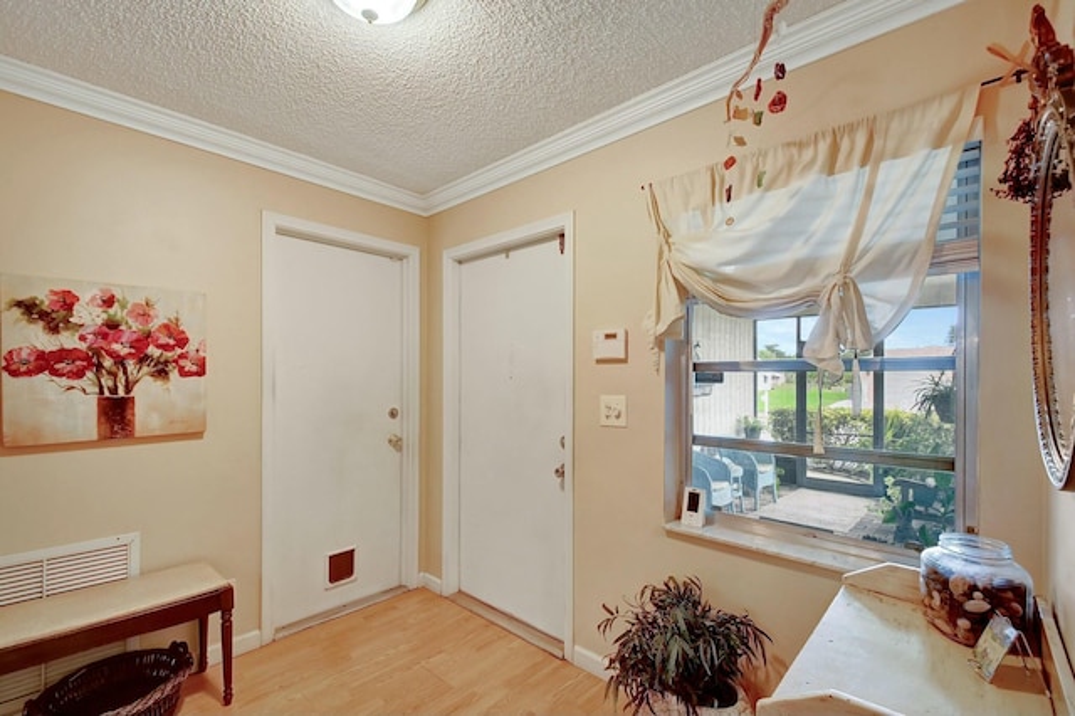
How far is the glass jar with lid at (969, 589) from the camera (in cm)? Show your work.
Opposite edges: (920, 588), (1033, 588)
True size ≈ 25.2 cm
Size in pixels = 1033 − 920 = 113 px
Focal length ≈ 490 px
Depth = focal length × true size / size in pixels = 490 × 25.2 / 113 = 109.3 cm
